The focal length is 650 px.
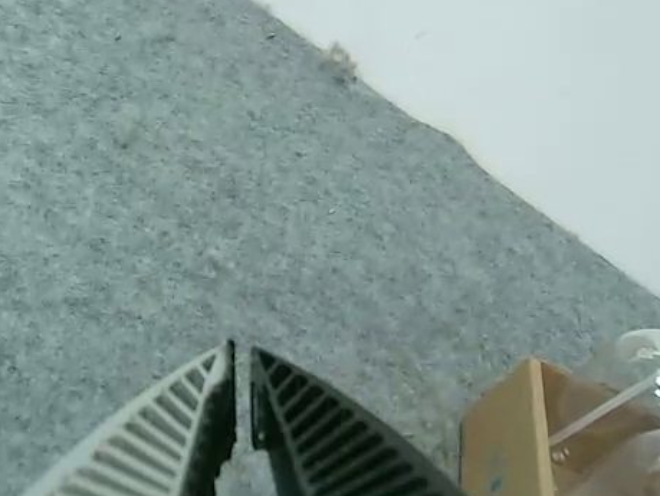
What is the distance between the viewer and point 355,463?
9.5 cm

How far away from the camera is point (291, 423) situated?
0.352ft

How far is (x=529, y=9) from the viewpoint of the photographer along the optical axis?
39.5 centimetres

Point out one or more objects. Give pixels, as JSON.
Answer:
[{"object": "box", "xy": [514, 446]}]

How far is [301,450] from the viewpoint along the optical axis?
0.331 feet

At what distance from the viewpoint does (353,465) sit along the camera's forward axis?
0.10 metres
